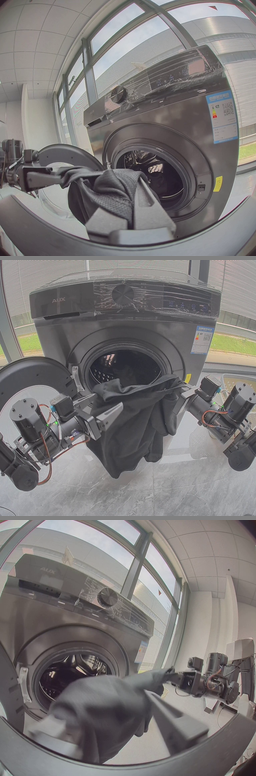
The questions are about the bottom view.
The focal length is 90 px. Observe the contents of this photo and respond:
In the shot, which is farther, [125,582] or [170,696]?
[170,696]

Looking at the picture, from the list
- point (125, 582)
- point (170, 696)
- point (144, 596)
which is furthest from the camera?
point (170, 696)

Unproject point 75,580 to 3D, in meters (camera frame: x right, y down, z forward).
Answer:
(-0.140, -0.188, 0.171)

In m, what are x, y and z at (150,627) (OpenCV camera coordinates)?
(0.115, -0.101, 0.424)

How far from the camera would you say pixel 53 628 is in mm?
173

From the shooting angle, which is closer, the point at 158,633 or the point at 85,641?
the point at 85,641

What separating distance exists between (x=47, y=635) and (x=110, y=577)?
1.056 m

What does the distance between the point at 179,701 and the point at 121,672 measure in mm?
1570

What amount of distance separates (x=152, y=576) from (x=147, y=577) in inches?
7.27

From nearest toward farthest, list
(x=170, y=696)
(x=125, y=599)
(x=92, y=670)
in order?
1. (x=125, y=599)
2. (x=92, y=670)
3. (x=170, y=696)

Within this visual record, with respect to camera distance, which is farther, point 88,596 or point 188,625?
point 188,625

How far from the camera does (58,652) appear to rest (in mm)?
197

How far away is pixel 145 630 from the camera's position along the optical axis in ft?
1.310

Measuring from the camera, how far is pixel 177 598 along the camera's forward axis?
1.900 m

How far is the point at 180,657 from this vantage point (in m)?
1.934

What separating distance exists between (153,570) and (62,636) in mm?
1590

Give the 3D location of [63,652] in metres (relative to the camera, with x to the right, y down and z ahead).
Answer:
(-0.183, 0.013, 0.207)

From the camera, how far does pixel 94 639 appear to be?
0.265 metres

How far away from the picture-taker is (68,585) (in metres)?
0.163

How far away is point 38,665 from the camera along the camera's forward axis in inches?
6.43

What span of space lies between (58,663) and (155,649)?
68.33 inches

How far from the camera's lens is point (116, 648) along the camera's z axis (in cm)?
33.3

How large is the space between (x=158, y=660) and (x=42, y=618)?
2096 mm
